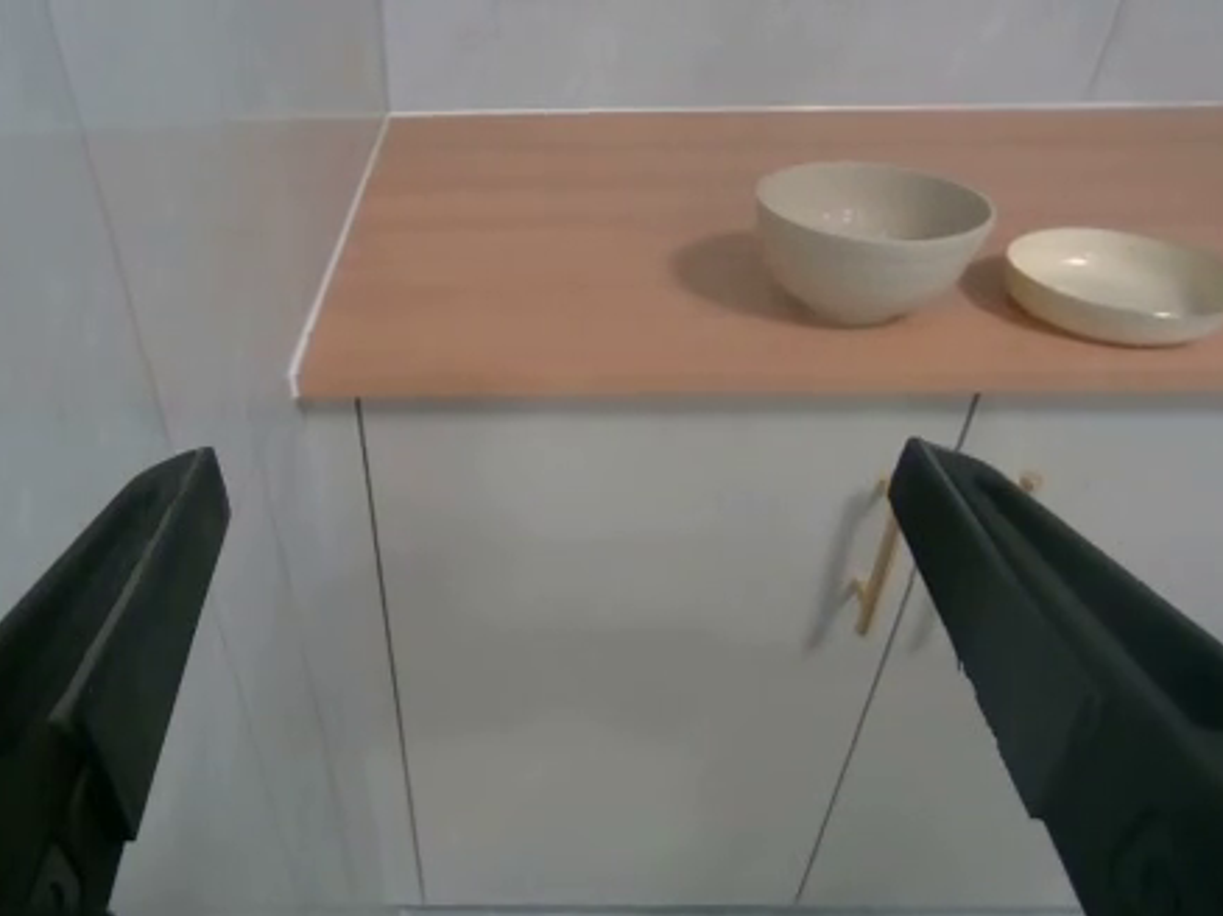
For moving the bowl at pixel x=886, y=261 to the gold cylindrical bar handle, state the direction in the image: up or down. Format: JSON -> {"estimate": "down"}
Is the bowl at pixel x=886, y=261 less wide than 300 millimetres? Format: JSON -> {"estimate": true}
